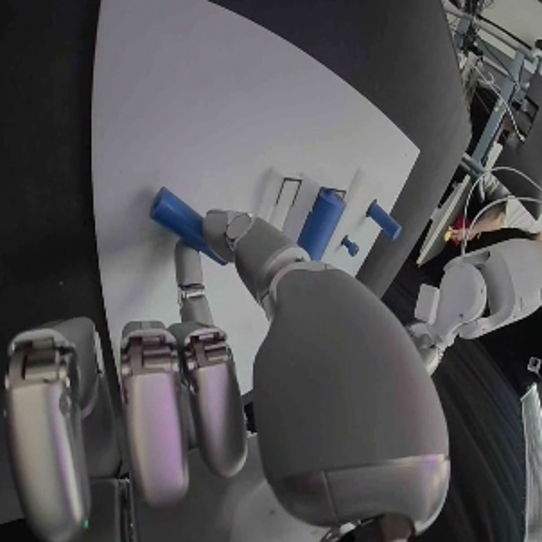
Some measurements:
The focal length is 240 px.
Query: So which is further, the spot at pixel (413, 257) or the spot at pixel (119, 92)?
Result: The spot at pixel (413, 257).
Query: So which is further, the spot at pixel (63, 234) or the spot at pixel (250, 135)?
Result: The spot at pixel (250, 135).
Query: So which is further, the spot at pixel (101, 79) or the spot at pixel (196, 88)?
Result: The spot at pixel (196, 88).
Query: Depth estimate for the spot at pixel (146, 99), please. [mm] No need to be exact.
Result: Around 91 millimeters.
